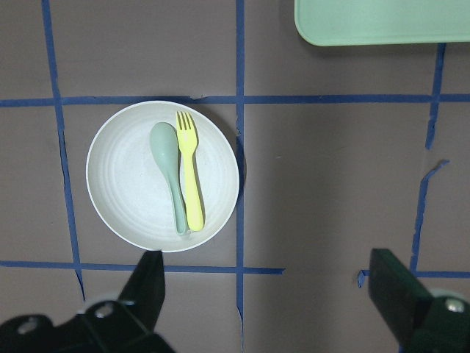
width of the plate at 126,184 more than 0.4 m? True or false?
=> False
The location of the fork at 186,134: how do I move the plate at 126,184 there, using the camera's left/right, up/down and forward/back?
=> Right by 0.087 m, up by 0.064 m and back by 0.033 m
